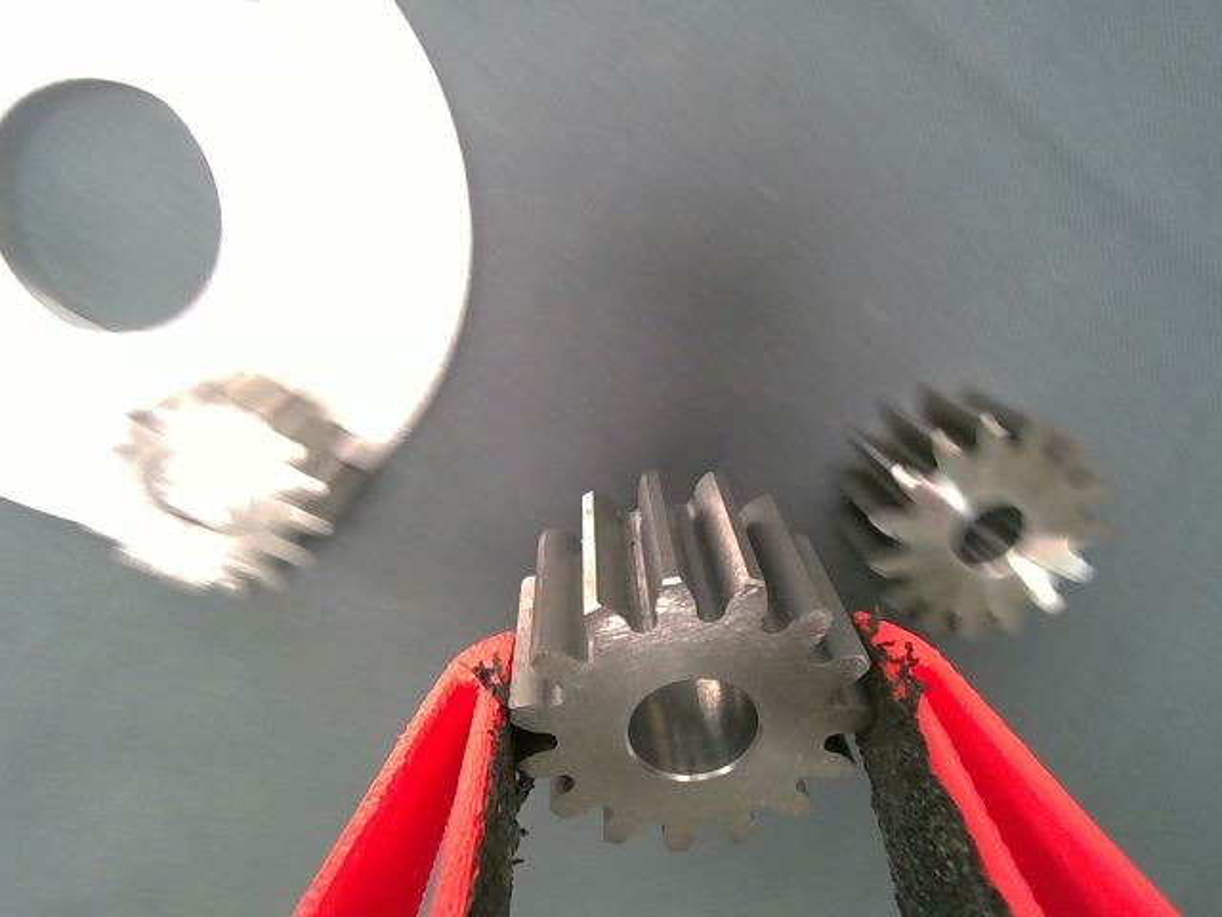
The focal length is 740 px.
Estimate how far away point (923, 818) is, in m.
0.07
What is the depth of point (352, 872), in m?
0.06
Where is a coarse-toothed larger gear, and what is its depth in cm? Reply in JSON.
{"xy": [690, 658], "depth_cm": 7.8}
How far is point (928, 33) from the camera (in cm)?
14.9
